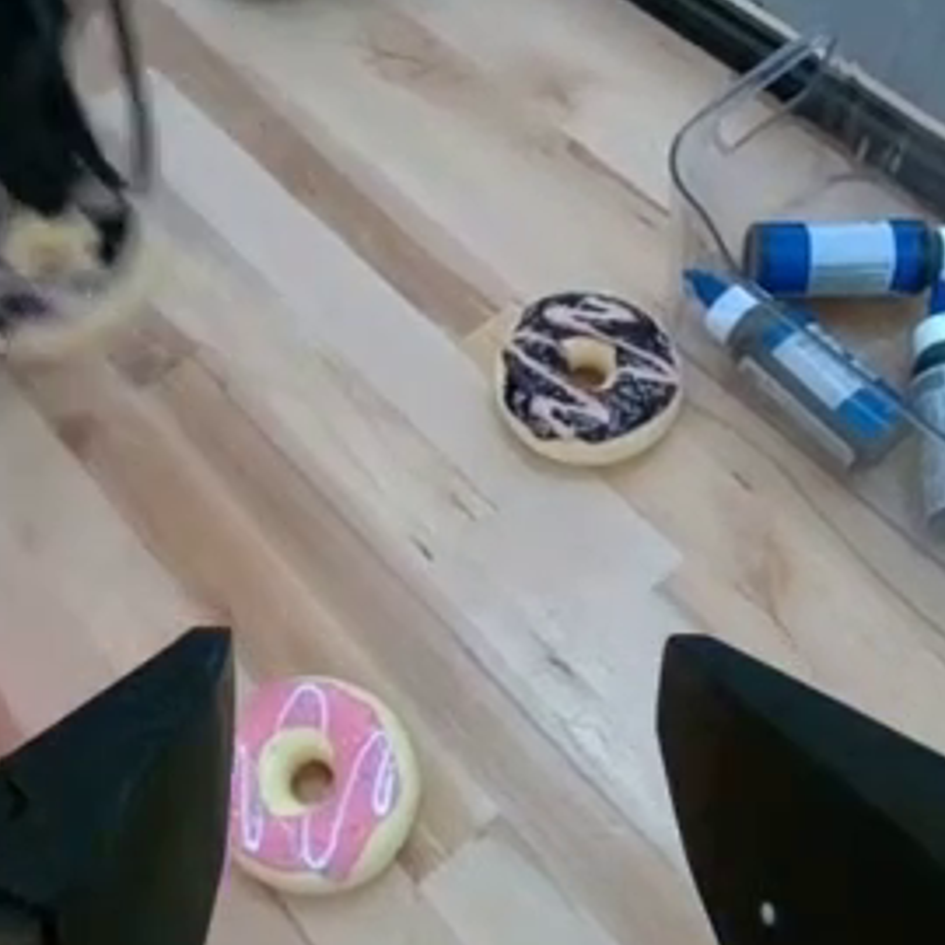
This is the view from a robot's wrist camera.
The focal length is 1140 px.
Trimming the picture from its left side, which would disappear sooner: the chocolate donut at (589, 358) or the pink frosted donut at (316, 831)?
the pink frosted donut
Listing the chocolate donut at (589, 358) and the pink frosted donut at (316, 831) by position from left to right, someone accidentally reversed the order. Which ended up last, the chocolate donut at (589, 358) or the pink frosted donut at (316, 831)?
the pink frosted donut
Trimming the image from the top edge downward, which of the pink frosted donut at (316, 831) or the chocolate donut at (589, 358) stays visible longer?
the pink frosted donut
